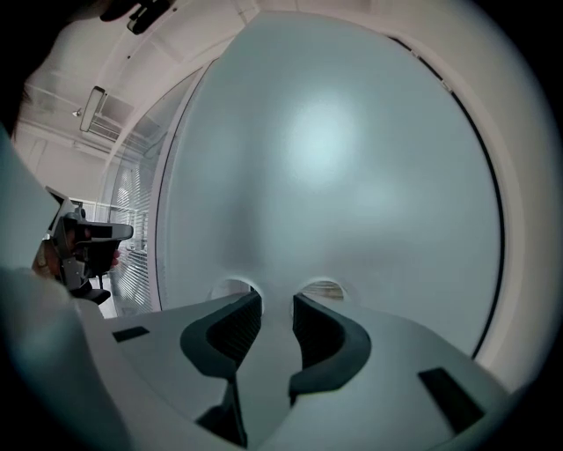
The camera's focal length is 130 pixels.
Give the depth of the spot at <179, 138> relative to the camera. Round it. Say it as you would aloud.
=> Forty-five centimetres
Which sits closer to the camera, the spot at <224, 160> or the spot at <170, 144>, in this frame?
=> The spot at <224, 160>
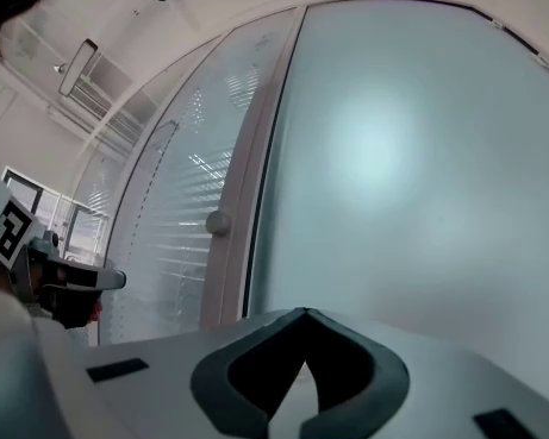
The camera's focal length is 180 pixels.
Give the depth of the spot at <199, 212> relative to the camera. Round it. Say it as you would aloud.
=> Thirty centimetres
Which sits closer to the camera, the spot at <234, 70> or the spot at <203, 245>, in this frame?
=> The spot at <203, 245>
